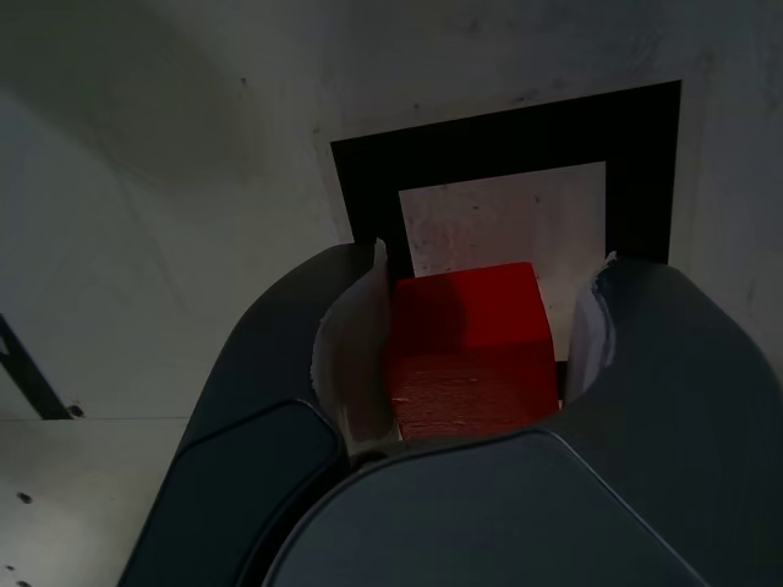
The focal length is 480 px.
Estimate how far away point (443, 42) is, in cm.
12.8
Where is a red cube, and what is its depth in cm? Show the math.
Pixel: (471, 355)
Edge pixels: (386, 365), (550, 341)
Size in pixels = sqrt((550 - 386)^2 + (365 - 341)^2) = 166 px
Physical size ≈ 3.9 cm
Distance = focal length * physical size / size in pixels = 480 * 3.9 / 166 = 11.3 cm
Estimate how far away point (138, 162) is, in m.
0.162
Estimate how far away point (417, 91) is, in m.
0.136
